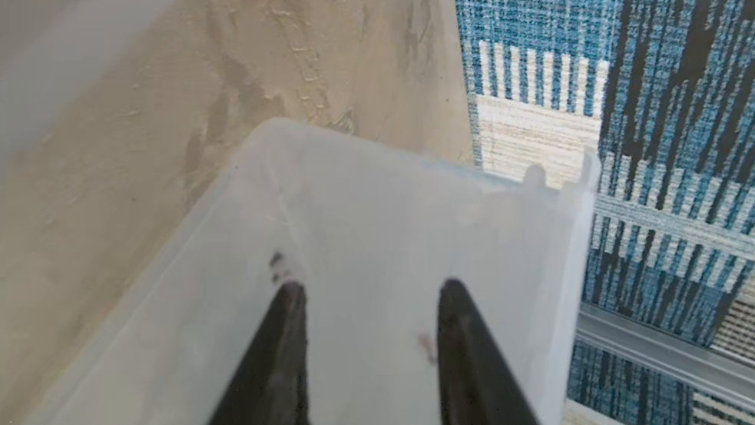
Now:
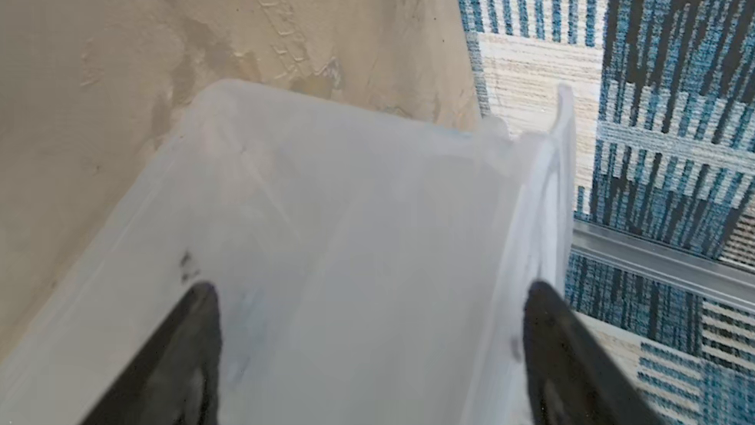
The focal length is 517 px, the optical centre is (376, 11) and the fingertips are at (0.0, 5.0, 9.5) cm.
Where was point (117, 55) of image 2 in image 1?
[163, 88]
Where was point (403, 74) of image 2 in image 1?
[410, 130]
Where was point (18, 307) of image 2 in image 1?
[52, 336]
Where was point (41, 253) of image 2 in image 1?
[72, 283]
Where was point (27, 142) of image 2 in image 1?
[75, 167]
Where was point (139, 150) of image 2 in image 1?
[170, 185]
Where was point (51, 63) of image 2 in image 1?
[106, 90]
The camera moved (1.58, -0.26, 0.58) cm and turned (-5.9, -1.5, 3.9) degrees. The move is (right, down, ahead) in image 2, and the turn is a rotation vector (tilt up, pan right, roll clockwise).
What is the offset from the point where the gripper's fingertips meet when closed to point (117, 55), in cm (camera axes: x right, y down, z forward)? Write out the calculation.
In image 1: (163, 88)
Lens distortion: small
Without the rotation = (163, 88) rotated by (5.9, 1.5, -3.9) degrees = (185, 47)
Disparity in x = 185 − 117 = 68 px
Pixels from centre = 185 − 376 = -191 px
Depth = (focal length × move right − pixels from centre × move ahead) ÷ disparity = (517 × 1.58 − (-191) × 0.58) ÷ 68 = (816.86 − (-110.78)) ÷ 68 = 927.64 ÷ 68 = 13.6 cm
Right of the camera = (x − centre x) × depth ÷ focal length = (117 − 376) × 13.6 ÷ 517 = -6.8 cm
Down from the camera = (y − centre y) × depth ÷ focal length = (55 − 11) × 13.6 ÷ 517 = 1.2 cm
Offset = (right, down, depth) − fingertips = (-6.8, 1.2, 13.6) − (0.0, 5.0, 9.5) = (-6.8, -3.8, 4.1) cm
Would the fingertips close on that exact spot? no
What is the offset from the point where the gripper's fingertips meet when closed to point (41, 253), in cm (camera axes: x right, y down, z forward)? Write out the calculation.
In image 1: (72, 283)
Lens distortion: small
Without the rotation = (72, 283) rotated by (5.9, 1.5, -3.9) degrees = (120, 233)
Disparity in x = 120 − 41 = 79 px
Pixels from centre = 120 − 376 = -256 px
Depth = (focal length × move right − pixels from centre × move ahead) ÷ disparity = (517 × 1.58 − (-256) × 0.58) ÷ 79 = (816.86 − (-148.48)) ÷ 79 = 965.34 ÷ 79 = 12.2 cm
Right of the camera ≈ -7.9 cm
Down from the camera ≈ 5.4 cm
Offset = (right, down, depth) − fingertips = (-7.9, 5.4, 12.2) − (0.0, 5.0, 9.5) = (-7.9, 0.4, 2.7) cm
Would the fingertips close on that exact spot? no
